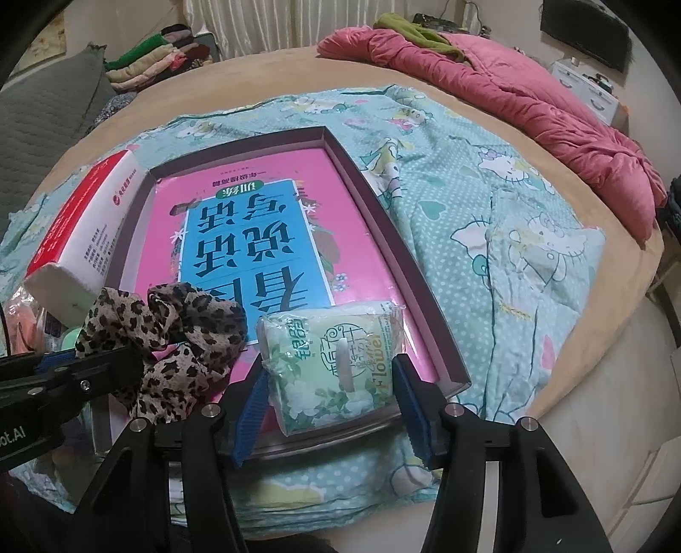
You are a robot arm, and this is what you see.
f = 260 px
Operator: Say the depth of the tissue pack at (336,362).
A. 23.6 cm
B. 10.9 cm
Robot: B
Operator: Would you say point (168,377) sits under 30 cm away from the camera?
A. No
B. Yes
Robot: B
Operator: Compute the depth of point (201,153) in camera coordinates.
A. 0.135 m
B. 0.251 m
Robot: B
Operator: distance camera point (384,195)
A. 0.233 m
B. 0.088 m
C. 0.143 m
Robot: A
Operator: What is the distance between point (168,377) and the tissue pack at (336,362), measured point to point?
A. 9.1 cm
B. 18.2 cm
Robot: A
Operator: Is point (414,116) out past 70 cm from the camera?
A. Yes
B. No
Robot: B
